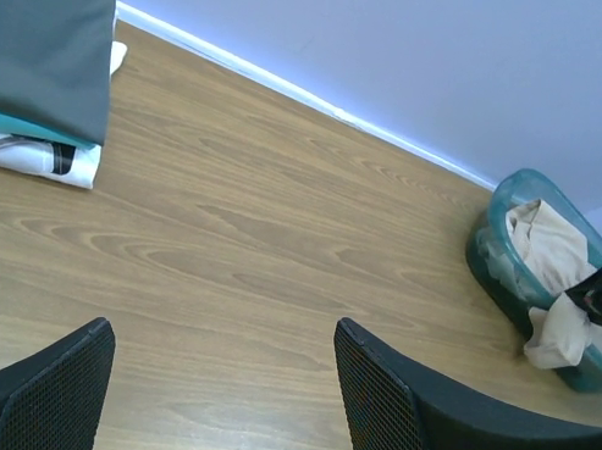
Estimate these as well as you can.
Quick sanity check: is the cloth near (14, 44) closer than 17 centimeters to the end effector tips? Yes or no?
Answer: No.
